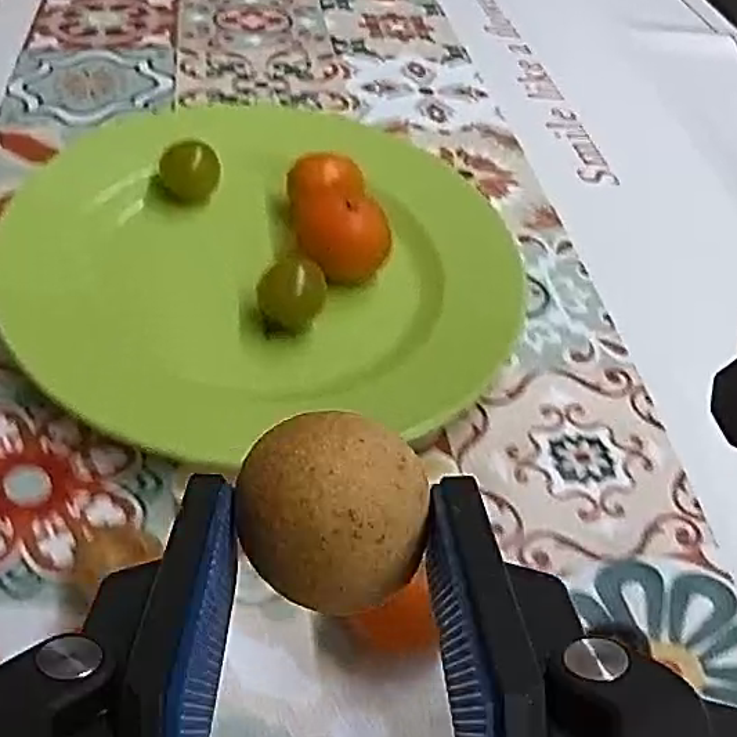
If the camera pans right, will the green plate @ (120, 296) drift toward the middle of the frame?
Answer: no
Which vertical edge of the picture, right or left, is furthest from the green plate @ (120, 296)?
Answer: right
